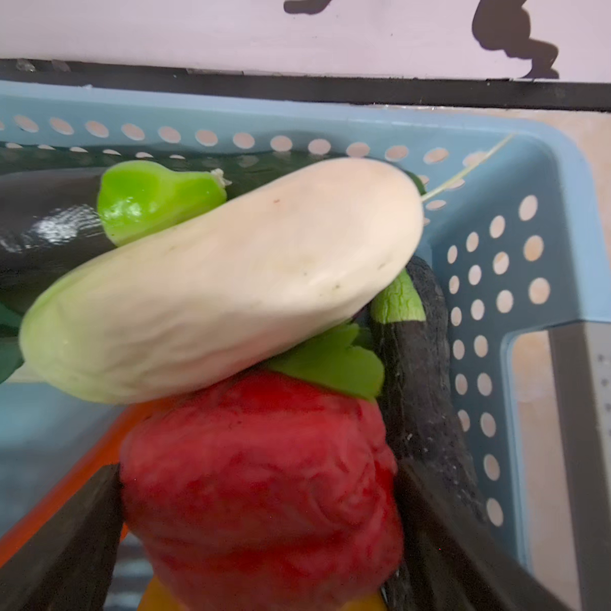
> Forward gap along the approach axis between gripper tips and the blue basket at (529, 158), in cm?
about 6.5 centimeters
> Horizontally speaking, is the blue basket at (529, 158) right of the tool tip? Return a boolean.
true
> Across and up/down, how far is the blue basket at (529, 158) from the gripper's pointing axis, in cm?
9.8 centimeters to the right, then 7.3 centimeters up
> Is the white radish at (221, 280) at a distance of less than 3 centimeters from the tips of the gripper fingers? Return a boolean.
false
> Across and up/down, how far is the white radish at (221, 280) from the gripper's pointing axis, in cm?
0.8 centimeters to the left, then 5.1 centimeters up
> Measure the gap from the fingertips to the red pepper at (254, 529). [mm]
about 18 millimeters
